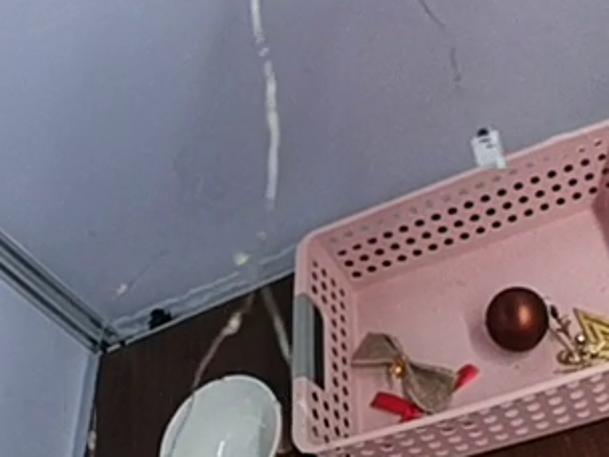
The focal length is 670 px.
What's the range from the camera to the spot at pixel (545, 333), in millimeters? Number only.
475
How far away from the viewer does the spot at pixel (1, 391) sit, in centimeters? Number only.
64.8
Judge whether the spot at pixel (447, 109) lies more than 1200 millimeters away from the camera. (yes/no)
No.
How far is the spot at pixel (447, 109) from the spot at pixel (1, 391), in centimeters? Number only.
54.3
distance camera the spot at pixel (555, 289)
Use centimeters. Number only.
51.7
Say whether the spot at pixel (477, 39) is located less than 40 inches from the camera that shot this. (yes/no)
Yes.
